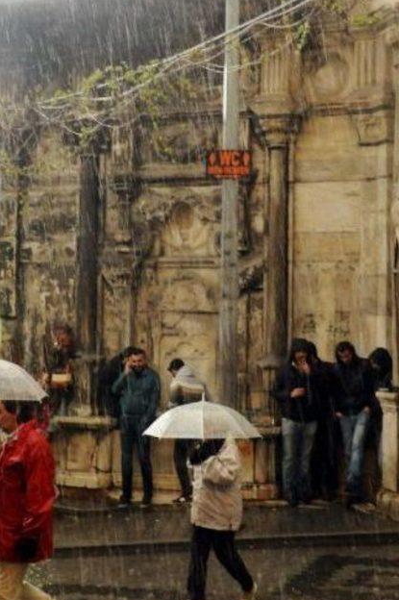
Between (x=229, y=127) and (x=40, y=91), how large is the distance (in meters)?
3.38

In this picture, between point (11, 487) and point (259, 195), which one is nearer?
point (11, 487)

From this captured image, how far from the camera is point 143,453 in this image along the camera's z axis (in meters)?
13.7

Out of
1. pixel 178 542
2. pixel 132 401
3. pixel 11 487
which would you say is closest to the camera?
pixel 11 487

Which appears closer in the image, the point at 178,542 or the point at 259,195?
the point at 178,542

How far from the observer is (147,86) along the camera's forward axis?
1408cm

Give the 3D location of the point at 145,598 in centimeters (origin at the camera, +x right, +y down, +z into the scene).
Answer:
(-44, 243, 937)

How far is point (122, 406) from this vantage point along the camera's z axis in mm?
13682

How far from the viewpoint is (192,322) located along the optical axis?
14.4m

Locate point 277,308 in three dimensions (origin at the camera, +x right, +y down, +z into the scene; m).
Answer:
(0.95, 0.10, 13.99)

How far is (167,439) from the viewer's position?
14304 mm

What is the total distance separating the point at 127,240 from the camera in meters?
14.5

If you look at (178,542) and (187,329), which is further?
(187,329)

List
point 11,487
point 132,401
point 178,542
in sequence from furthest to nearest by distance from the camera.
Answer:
point 132,401 → point 178,542 → point 11,487

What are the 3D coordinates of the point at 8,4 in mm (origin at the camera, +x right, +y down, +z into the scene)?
(-2474, -3823, 14693)

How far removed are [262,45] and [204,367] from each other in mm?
4048

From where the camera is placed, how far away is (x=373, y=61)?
1359 cm

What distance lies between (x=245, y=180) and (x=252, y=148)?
41cm

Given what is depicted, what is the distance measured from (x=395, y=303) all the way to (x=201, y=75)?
3801mm

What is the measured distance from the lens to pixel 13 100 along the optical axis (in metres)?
15.2

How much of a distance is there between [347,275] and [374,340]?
886mm

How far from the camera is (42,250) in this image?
15094 millimetres

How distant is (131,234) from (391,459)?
433 centimetres
